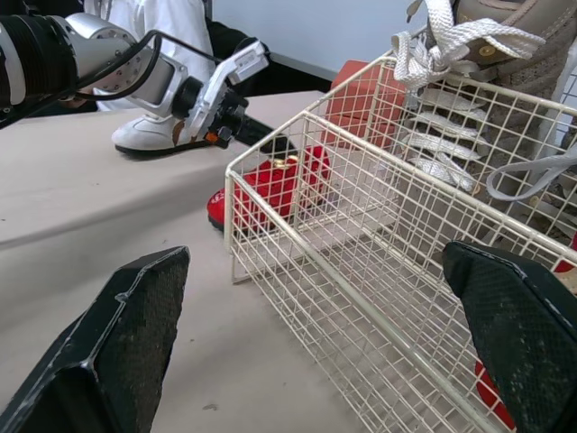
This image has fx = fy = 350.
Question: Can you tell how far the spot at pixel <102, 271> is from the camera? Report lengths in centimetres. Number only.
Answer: 29.1

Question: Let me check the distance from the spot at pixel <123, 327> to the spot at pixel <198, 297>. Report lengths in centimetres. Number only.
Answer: 22.4

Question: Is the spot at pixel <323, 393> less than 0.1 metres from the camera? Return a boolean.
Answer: False

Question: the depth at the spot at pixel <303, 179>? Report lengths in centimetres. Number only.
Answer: 33.0

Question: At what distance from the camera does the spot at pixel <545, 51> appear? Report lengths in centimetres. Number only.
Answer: 19.5

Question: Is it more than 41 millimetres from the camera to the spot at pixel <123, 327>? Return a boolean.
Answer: True

